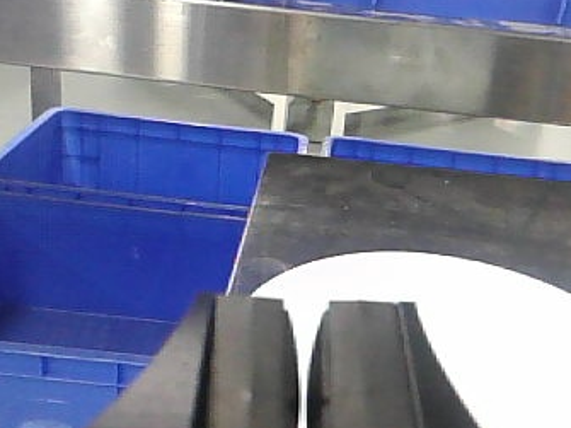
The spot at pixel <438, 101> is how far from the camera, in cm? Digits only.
56.4

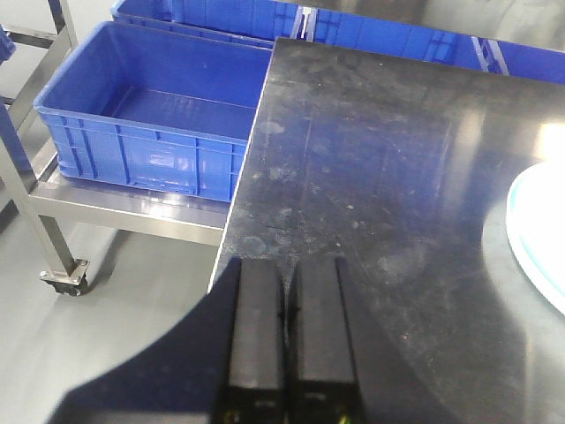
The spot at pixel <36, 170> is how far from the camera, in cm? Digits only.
84.0

